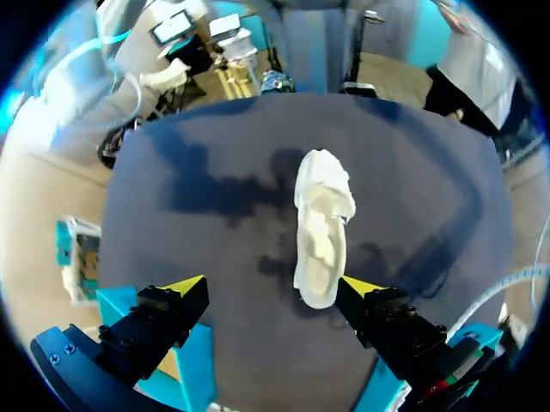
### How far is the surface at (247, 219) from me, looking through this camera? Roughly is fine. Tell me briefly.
About 39 centimeters.

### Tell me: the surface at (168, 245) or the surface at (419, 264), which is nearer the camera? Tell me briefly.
The surface at (419, 264), by the look of it.

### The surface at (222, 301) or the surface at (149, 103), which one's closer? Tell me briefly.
Should be the surface at (222, 301).

